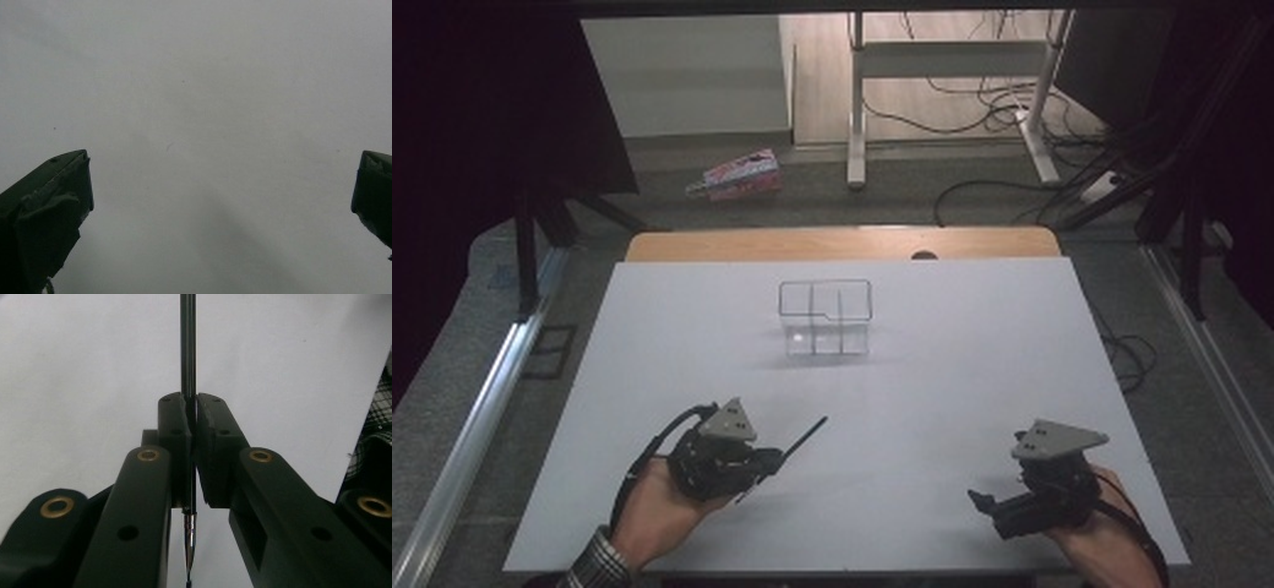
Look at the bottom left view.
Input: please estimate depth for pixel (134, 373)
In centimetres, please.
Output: Around 18.8 centimetres.
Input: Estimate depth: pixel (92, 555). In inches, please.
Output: Its depth is about 1.9 inches.
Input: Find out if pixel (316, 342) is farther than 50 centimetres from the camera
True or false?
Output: false
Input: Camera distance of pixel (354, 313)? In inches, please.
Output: Approximately 9.9 inches.
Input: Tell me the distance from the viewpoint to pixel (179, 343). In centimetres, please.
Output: 20.4 centimetres or so.
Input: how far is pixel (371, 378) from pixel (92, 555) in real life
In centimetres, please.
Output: The distance is about 25.2 centimetres.
